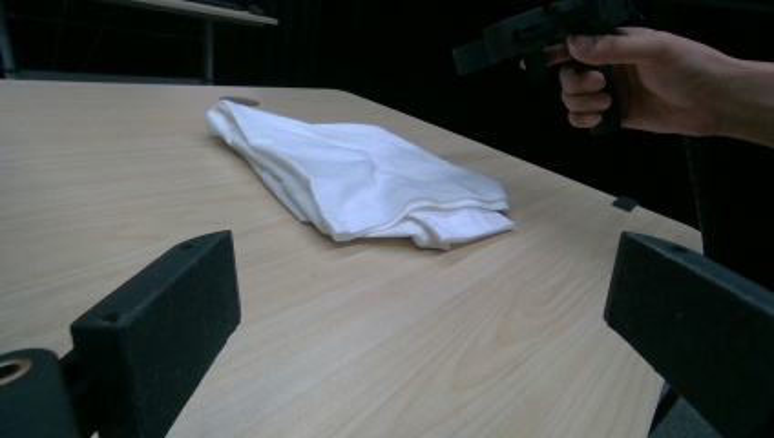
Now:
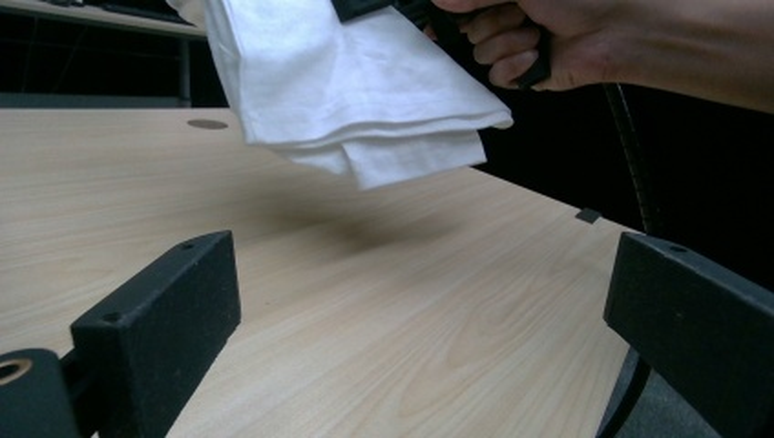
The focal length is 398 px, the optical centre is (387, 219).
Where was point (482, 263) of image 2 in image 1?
[522, 245]
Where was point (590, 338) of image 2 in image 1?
hidden
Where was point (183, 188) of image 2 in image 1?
[221, 162]
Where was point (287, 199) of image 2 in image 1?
hidden
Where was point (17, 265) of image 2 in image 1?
[71, 228]
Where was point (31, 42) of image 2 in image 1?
[60, 21]
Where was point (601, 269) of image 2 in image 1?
hidden
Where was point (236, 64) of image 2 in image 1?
moved
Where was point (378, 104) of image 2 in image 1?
moved
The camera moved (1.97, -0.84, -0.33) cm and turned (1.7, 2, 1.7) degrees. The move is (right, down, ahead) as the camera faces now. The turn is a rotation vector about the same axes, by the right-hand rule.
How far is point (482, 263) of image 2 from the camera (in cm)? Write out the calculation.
In image 1: (522, 245)
Lens distortion: small
Corrected for the turn = (522, 245) rotated by (-1.7, -2, -1.7) degrees = (508, 253)
Shift in x = 508 − 482 = 26 px
Pixels from centre = 508 − 387 = 121 px
Depth = (focal length × move right − pixels from centre × move ahead) ÷ shift = (398 × 1.97 − 121 × (-0.33)) ÷ 26 = (784.06 − (-39.93)) ÷ 26 = 823.99 ÷ 26 = 31.7 cm
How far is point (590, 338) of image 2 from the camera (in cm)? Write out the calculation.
In image 1: hidden, so can't triangulate
Depth by eye ≈ 24.6 cm
